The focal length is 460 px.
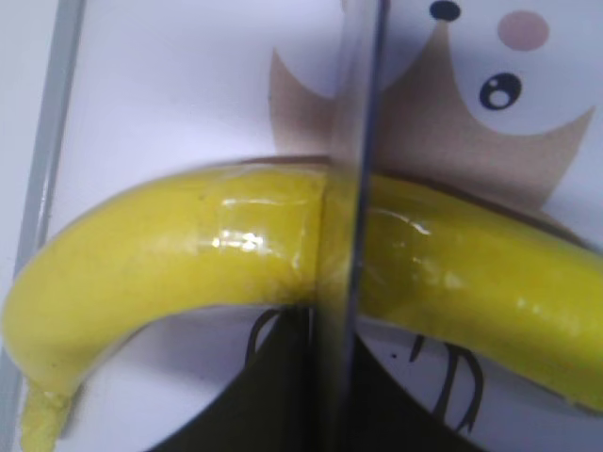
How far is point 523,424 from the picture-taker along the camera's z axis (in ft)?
0.423

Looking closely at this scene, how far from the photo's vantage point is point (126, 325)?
0.340 ft

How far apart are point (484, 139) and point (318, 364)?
7.4 cm

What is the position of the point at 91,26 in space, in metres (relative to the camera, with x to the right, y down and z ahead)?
(-0.056, -0.048, 0.124)

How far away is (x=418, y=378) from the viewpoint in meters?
0.129

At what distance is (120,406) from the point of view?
0.132 m

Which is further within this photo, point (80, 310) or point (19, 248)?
point (19, 248)

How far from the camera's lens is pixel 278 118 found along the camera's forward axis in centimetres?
12.4

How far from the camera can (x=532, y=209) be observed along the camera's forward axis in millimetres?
124

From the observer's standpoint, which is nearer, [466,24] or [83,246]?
[83,246]

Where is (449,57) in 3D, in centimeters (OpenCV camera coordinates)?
(3.9, -4.0, 12.2)

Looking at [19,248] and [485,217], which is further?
[19,248]

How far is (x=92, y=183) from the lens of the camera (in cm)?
12.7

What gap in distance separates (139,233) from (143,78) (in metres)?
0.050

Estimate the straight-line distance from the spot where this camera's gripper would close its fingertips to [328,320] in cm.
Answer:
2.7

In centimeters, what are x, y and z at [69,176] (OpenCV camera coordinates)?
(-6.3, -0.9, 12.7)

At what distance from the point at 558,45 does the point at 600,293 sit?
0.066 meters

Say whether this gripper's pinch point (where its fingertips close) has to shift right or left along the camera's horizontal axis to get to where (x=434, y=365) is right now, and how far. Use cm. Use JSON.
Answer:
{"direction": "right", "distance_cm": 3.4}

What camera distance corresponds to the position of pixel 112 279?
98mm

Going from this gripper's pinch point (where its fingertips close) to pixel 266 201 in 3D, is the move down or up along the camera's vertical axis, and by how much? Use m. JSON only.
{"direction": "up", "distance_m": 0.037}

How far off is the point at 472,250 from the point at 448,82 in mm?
50

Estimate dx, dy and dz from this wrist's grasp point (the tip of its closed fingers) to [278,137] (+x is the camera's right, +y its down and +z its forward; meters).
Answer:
(-0.009, -0.055, 0.005)

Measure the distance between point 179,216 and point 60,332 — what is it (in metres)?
0.040

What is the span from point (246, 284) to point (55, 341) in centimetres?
4.7

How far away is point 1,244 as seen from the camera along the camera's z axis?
13.0 centimetres
